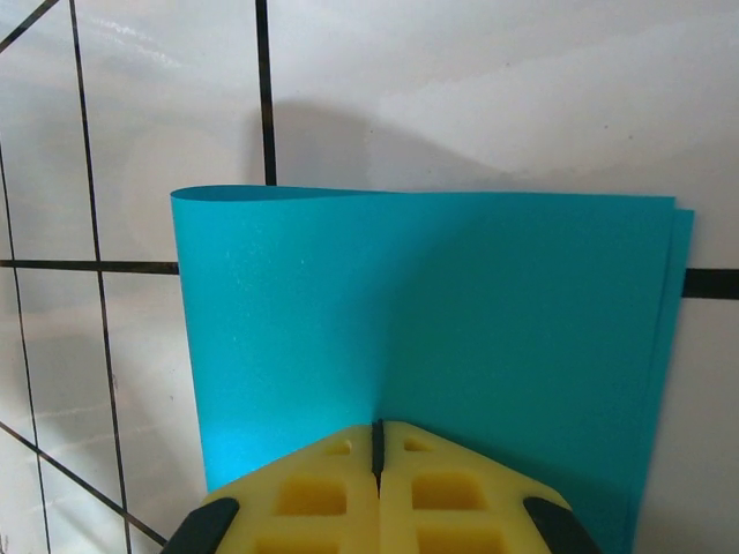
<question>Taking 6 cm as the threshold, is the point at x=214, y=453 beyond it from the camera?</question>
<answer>Yes.</answer>
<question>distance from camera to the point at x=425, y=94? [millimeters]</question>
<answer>The point at x=425, y=94 has a depth from the camera of 81 mm.</answer>
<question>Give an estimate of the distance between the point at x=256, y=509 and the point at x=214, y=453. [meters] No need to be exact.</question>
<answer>The point at x=214, y=453 lies at a distance from the point at x=256, y=509 of about 0.07 m.</answer>
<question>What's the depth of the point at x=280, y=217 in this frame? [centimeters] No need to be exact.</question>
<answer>From the viewpoint of this photo, the point at x=280, y=217 is 9 cm away.</answer>
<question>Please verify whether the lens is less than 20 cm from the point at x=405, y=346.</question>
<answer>Yes.</answer>
